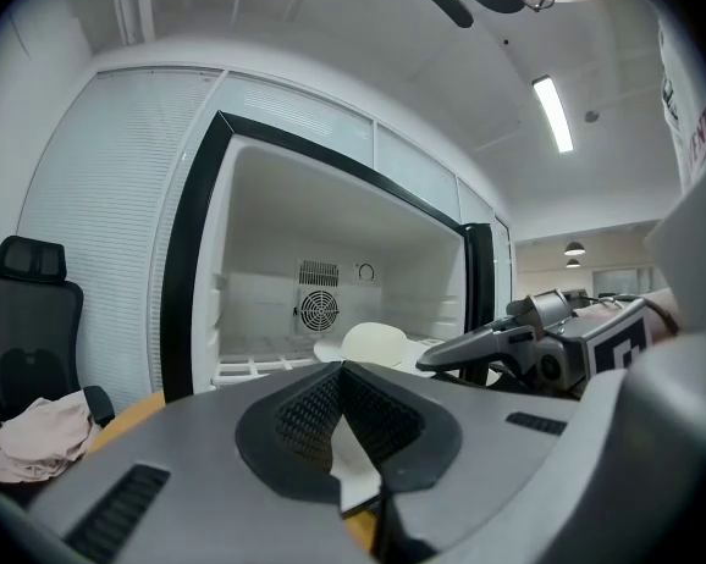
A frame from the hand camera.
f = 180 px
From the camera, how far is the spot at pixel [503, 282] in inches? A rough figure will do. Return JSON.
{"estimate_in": 91}

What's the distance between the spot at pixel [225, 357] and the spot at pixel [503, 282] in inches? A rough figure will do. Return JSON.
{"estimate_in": 126}

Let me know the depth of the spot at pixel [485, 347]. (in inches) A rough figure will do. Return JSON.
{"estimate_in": 5}

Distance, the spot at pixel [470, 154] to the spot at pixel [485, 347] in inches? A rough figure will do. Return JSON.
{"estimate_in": 114}

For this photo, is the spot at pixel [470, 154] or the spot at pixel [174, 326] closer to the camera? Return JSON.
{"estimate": "spot at pixel [174, 326]"}

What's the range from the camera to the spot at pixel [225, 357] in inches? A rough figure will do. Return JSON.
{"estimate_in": 6}

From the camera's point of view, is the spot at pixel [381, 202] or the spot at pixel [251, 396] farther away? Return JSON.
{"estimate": "spot at pixel [381, 202]"}

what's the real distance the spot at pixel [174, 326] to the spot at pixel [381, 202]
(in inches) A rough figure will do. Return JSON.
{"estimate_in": 8}

